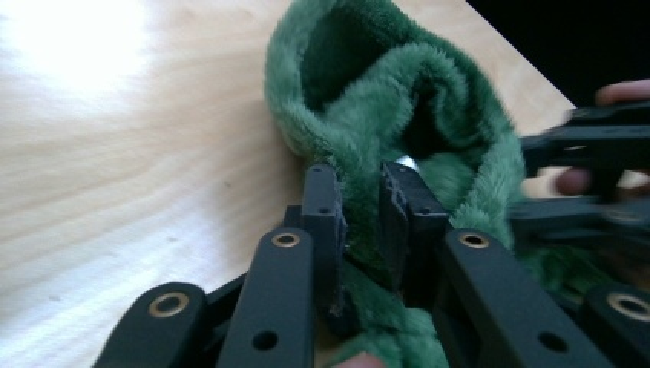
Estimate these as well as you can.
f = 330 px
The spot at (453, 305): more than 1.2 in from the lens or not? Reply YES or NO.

YES

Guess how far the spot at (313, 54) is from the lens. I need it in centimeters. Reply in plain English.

The spot at (313, 54) has a depth from the camera of 16.6 cm.

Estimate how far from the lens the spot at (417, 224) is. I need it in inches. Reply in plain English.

The estimated depth of the spot at (417, 224) from the camera is 3.1 in.

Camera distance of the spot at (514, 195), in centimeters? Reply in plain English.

The camera sees the spot at (514, 195) at a depth of 14.4 cm.

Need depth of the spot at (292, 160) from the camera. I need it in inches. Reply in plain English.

Looking through the camera, the spot at (292, 160) is about 6.9 in away.

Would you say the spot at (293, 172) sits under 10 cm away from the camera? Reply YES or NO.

NO

